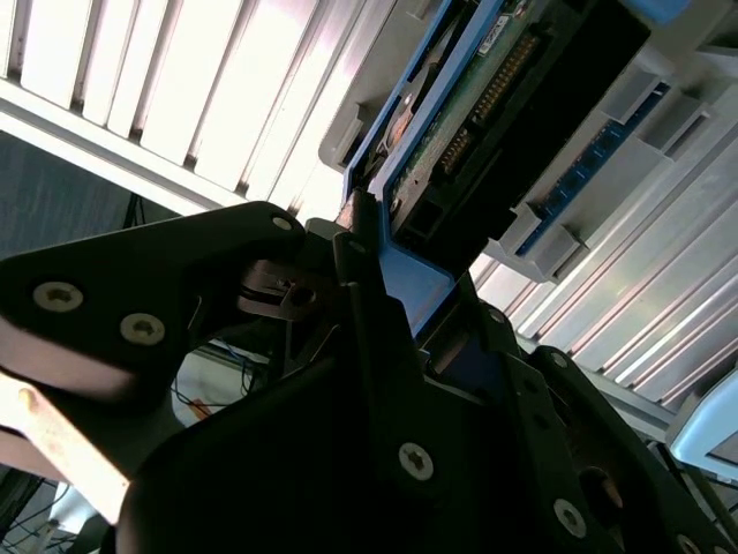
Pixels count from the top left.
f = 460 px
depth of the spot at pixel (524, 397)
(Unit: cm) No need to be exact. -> The spot at pixel (524, 397) sits about 9 centimetres away.
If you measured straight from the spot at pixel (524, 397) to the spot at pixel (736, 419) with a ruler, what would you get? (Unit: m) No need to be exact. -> The distance is about 0.44 metres.
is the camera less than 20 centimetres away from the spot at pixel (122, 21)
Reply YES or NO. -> NO
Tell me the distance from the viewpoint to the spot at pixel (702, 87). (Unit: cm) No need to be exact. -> Its depth is about 29 centimetres.
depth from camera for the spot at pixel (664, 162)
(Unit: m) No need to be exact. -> 0.32 metres.
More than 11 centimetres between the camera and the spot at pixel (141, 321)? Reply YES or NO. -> NO
